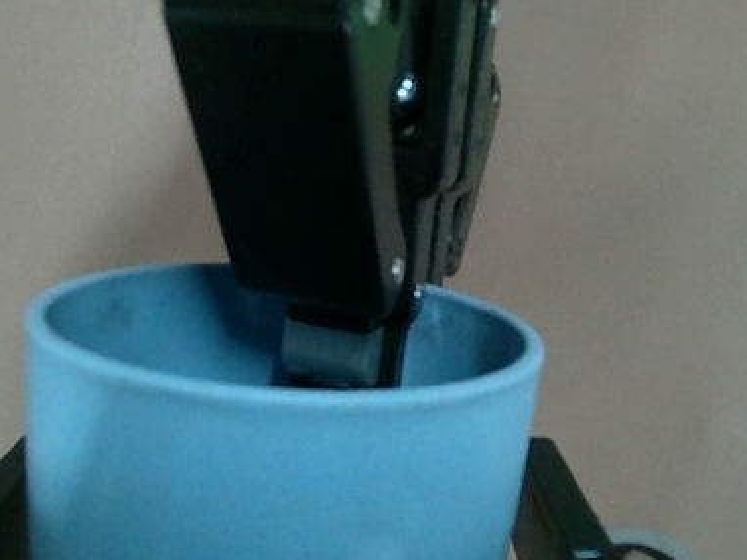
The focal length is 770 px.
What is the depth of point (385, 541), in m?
0.11
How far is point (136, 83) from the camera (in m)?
0.48
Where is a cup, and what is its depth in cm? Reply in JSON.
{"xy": [221, 511], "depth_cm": 10.1}
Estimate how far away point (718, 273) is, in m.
0.55
